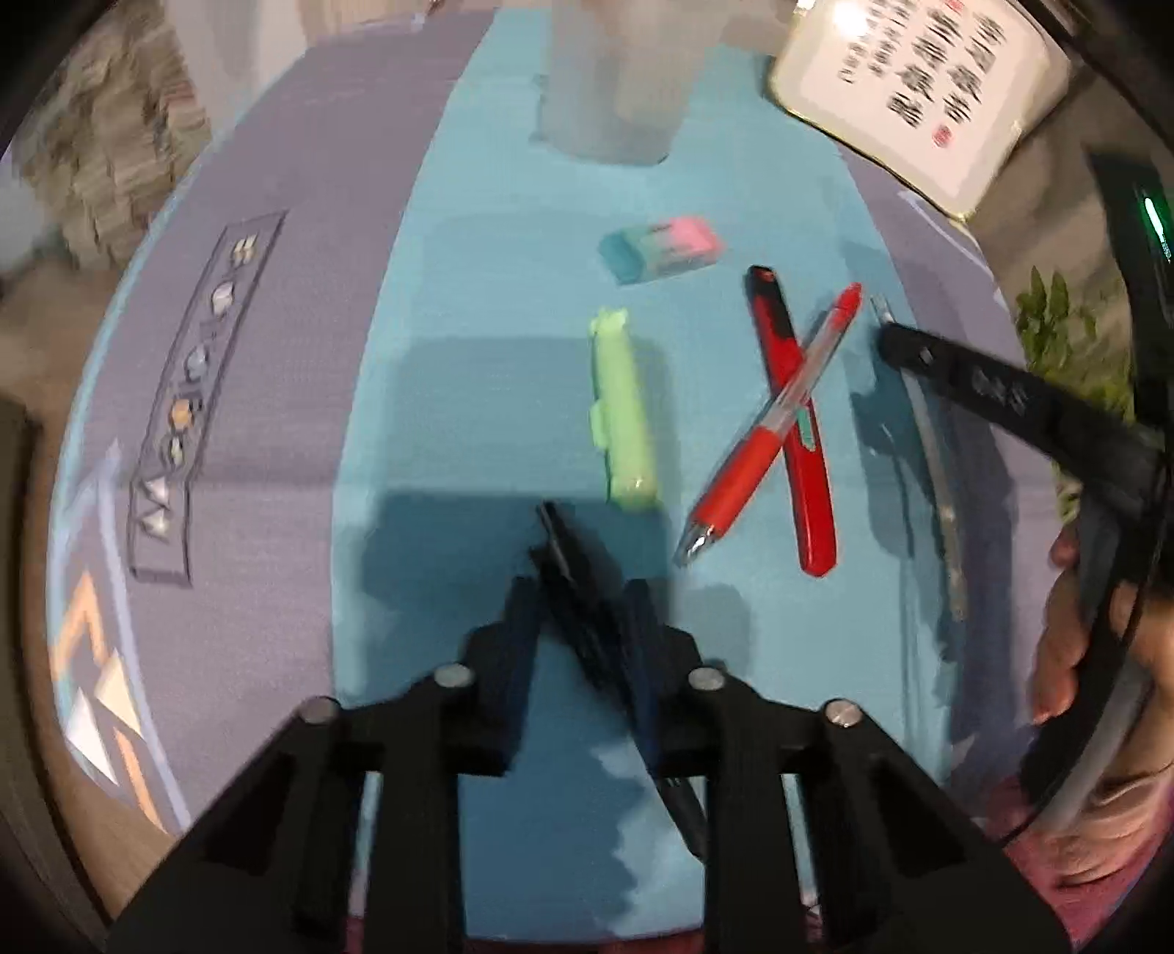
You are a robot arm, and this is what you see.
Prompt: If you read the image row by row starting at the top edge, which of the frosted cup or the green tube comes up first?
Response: the frosted cup

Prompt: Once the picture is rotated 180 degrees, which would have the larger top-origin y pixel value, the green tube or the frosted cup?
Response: the frosted cup

